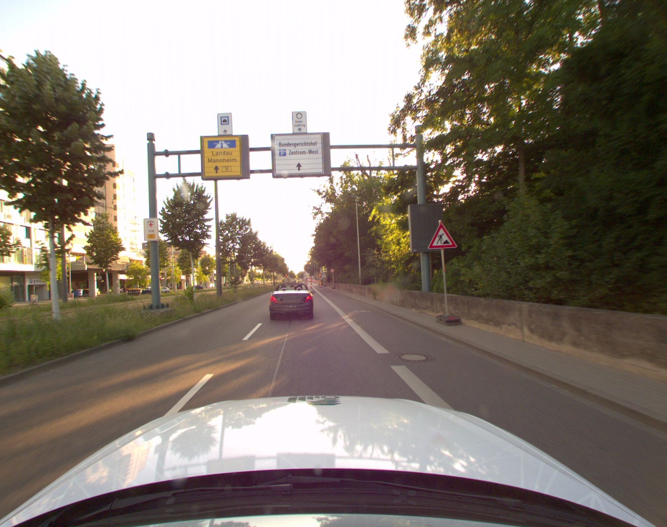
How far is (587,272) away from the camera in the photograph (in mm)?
7221

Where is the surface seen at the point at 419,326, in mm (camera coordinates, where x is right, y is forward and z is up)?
(2542, 9842, -1890)

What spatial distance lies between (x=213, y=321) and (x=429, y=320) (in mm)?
7640

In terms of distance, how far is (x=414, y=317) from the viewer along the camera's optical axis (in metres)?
11.0

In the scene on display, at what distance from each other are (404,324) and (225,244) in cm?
1989

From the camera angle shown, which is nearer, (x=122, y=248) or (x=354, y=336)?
(x=354, y=336)

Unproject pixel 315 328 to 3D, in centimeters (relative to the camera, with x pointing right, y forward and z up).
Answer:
(-61, 972, -198)

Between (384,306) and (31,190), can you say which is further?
(384,306)

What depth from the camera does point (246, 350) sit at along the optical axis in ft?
22.6

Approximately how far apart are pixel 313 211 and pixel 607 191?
3351cm

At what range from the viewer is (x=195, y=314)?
13292 millimetres

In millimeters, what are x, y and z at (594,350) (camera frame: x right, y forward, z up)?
(3962, 5165, -1328)

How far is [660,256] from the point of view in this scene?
5.74 metres

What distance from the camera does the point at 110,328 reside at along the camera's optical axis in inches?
300

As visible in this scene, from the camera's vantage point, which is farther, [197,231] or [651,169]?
[197,231]

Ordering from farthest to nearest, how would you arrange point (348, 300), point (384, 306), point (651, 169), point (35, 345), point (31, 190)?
point (348, 300) > point (384, 306) > point (31, 190) > point (651, 169) > point (35, 345)

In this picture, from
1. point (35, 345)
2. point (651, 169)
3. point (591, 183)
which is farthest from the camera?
point (591, 183)

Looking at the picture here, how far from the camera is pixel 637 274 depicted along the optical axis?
6.21 meters

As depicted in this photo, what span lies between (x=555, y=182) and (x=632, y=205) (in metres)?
1.49

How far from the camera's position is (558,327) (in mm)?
5830

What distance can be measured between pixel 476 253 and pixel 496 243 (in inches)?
104

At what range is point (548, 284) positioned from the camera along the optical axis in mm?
7622

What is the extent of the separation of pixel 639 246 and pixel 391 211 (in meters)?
11.1
